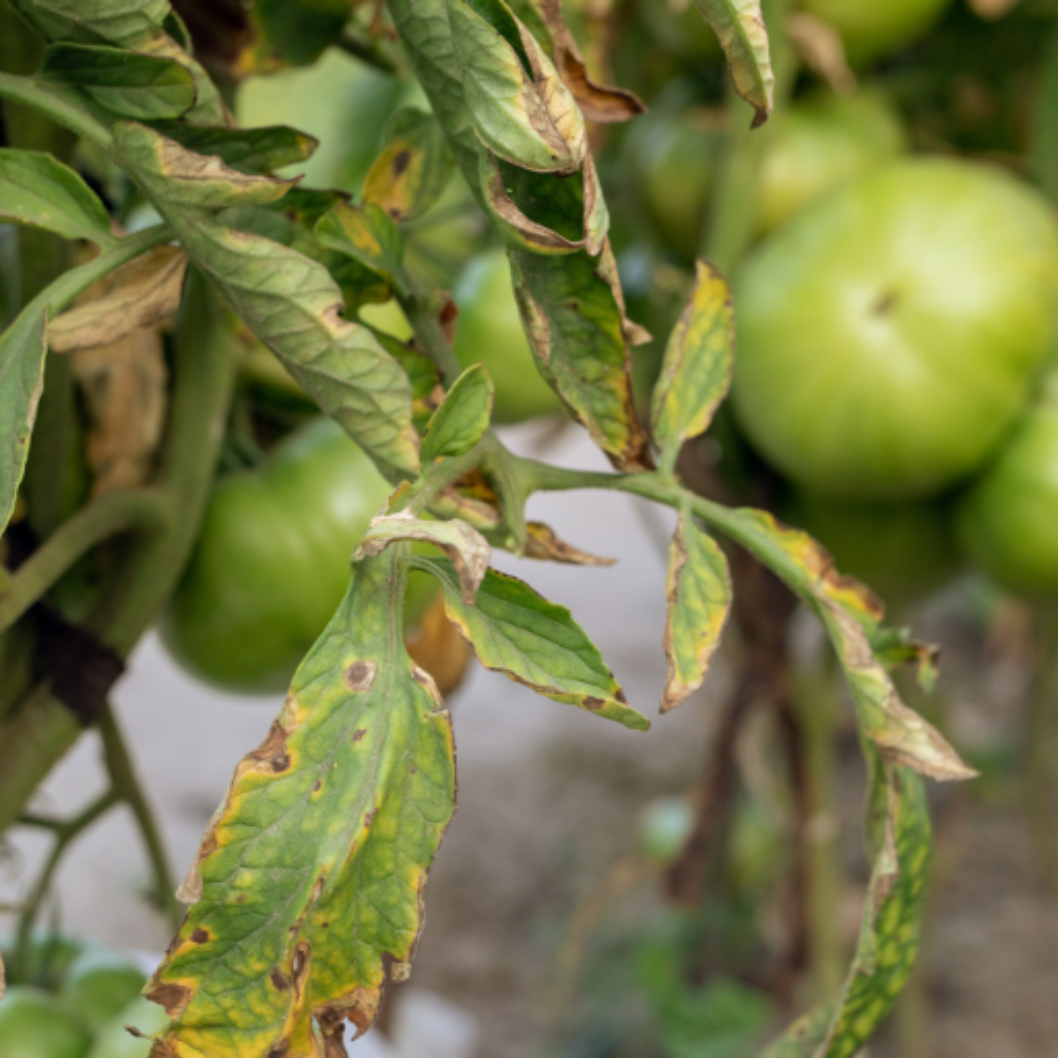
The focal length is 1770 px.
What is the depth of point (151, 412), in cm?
50.9
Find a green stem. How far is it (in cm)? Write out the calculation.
Position in the image: (139, 813)
Edge pixels: (104, 709), (178, 924)
Apparent size = √((178 - 104)² + (924 - 709)²) = 227 px
Physical size ≈ 7.0 cm
Distance from the camera = focal length × physical size / apparent size = 1770 × 7.0 / 227 = 54.6 cm
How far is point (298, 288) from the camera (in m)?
0.34
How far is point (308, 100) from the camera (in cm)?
66.8
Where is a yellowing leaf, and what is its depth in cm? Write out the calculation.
Position in the image: (695, 364)
Edge pixels: (670, 468), (718, 271)
Apparent size = √((718 - 670)² + (468 - 271)²) = 203 px
Physical size ≈ 4.5 cm
Distance from the camera = focal length × physical size / apparent size = 1770 × 4.5 / 203 = 39.2 cm
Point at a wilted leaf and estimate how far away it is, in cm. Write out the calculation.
Position in the image: (277, 296)
Edge pixels: (129, 122), (414, 470)
Apparent size = √((414 - 129)² + (470 - 122)²) = 450 px
Physical size ≈ 8.5 cm
Distance from the camera = focal length × physical size / apparent size = 1770 × 8.5 / 450 = 33.4 cm
